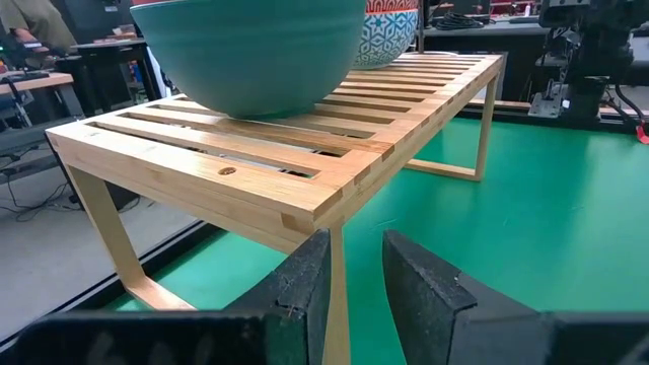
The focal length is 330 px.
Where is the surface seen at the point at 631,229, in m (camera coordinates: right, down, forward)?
(0.328, 0.047, 0.351)

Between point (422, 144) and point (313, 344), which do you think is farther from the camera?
point (422, 144)

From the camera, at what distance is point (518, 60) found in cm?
100.1

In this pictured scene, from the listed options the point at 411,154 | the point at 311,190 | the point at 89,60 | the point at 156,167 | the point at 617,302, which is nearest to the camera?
the point at 311,190

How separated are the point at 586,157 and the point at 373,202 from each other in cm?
35.4

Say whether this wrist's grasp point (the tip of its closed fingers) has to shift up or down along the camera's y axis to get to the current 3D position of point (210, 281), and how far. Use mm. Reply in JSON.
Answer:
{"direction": "down", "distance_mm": 80}

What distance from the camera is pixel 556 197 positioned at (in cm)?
41.9

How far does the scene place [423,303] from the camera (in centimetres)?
7.2

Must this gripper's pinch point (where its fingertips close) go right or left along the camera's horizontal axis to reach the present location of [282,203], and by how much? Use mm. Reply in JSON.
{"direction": "left", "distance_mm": 28}

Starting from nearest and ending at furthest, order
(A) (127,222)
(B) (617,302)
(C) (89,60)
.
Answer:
(B) (617,302) → (A) (127,222) → (C) (89,60)

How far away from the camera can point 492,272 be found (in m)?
0.316

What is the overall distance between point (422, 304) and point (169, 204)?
15.5 cm

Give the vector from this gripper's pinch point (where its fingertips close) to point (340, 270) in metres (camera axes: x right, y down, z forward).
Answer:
(-0.004, 0.020, 0.042)

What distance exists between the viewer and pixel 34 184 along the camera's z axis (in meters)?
2.596

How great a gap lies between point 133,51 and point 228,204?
330.0 cm

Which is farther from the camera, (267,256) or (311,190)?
(267,256)

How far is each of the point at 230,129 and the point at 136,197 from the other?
2458 mm

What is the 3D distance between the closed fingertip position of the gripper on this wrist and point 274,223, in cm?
4.3

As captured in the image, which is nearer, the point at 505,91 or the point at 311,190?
the point at 311,190

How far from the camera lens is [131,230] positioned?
1.946 m

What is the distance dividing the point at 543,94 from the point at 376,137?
0.749 m

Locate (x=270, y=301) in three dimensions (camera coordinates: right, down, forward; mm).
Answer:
(-11, 22, 61)

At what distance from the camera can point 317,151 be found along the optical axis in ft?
0.591

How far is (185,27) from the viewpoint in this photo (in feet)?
0.543

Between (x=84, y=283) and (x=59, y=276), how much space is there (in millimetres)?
178

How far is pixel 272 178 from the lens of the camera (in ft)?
0.477

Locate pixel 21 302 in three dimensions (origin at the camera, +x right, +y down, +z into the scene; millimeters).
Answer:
(-1395, 534, 1486)
